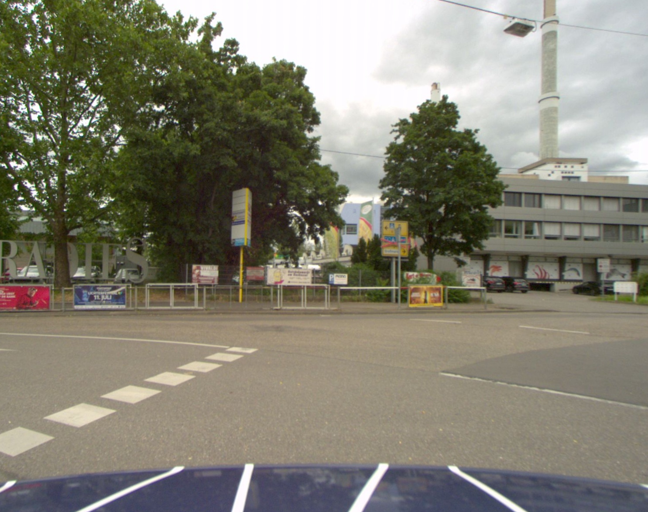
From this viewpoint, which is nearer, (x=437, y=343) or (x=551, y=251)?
(x=437, y=343)

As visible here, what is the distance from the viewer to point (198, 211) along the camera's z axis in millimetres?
19132

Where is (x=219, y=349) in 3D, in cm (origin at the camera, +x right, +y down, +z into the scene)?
(-214, 188, 763)

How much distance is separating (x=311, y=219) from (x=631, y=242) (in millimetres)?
47010

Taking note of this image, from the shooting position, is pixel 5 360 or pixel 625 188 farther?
pixel 625 188

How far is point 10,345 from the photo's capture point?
23.1 ft

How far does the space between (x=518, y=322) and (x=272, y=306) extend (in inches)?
364

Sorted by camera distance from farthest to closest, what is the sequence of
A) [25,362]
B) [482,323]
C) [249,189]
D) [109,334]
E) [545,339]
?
[249,189]
[482,323]
[545,339]
[109,334]
[25,362]

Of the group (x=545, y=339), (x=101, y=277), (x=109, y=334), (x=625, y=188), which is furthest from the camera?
(x=625, y=188)

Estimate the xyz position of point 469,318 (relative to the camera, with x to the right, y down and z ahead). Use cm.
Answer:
(531, 241, 1647)

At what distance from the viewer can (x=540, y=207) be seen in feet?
163

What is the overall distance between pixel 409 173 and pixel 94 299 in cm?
1665

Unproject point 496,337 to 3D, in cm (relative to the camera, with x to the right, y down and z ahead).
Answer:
(418, 209, 1103)

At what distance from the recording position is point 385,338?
9.97m

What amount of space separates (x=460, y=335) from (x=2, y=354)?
10382 mm

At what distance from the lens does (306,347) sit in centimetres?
835

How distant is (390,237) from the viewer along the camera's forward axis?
67.7 ft

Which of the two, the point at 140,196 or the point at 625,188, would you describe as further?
the point at 625,188

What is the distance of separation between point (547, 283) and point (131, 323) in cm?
5202

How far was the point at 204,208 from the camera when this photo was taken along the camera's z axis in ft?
65.0

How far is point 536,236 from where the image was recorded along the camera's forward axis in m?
51.0

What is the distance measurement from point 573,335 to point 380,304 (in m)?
9.14

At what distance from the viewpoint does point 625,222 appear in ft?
174
